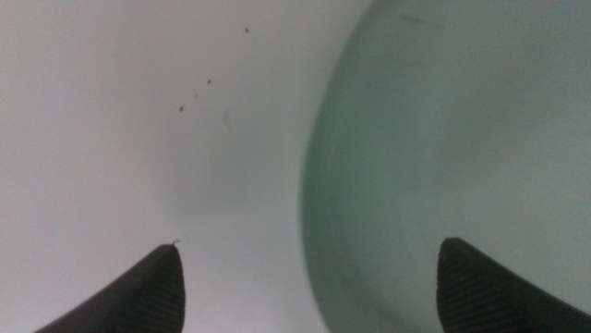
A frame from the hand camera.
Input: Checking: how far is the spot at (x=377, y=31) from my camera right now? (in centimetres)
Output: Estimated at 12.6 cm.
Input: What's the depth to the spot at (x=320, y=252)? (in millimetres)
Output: The depth is 144 mm.
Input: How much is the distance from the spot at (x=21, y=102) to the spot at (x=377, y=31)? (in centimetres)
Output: Just about 10.6 cm.
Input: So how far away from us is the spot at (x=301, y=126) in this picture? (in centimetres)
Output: The depth is 13.3 cm.
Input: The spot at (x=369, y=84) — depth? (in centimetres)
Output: 13.1 cm, roughly.
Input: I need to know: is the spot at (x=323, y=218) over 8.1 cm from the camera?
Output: Yes
